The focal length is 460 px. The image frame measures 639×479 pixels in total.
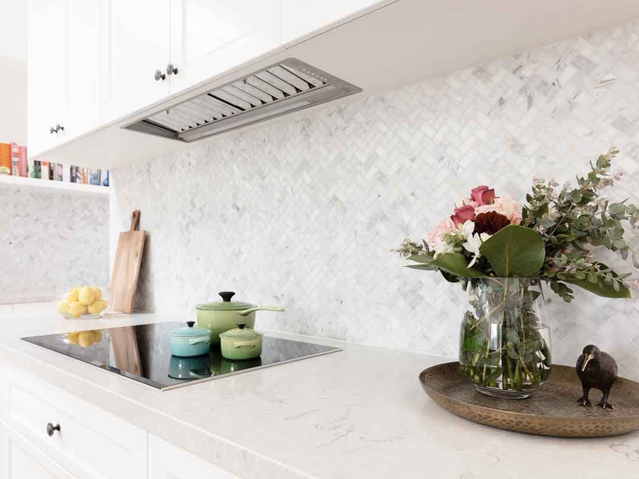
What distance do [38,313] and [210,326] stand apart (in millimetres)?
1096

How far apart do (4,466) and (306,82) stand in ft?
4.37

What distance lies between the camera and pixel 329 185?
4.50 feet

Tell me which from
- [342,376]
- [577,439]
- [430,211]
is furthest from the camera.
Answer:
[430,211]

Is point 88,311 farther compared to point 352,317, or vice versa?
point 88,311

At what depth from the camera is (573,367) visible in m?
0.89

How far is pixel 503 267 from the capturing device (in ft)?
2.41

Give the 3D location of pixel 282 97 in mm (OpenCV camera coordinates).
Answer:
(-107, -411, 1334)

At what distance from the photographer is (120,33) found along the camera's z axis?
1.41m

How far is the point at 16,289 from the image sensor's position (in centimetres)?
362

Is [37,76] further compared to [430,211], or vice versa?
[37,76]

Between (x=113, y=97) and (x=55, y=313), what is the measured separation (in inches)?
41.3

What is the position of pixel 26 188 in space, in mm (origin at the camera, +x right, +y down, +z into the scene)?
(-2330, -402, 3610)

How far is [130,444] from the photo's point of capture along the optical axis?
2.65 ft

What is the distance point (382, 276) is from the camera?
4.05 feet

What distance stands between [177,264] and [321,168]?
86cm

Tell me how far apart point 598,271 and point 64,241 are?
413 cm

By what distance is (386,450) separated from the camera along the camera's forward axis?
58cm

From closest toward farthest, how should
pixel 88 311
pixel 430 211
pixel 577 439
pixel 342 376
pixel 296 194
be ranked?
pixel 577 439 → pixel 342 376 → pixel 430 211 → pixel 296 194 → pixel 88 311

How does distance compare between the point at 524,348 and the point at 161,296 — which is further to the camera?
the point at 161,296

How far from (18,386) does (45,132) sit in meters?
1.04

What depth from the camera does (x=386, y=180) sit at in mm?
1235

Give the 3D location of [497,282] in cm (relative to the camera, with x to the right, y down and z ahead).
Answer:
(28, 7, 74)
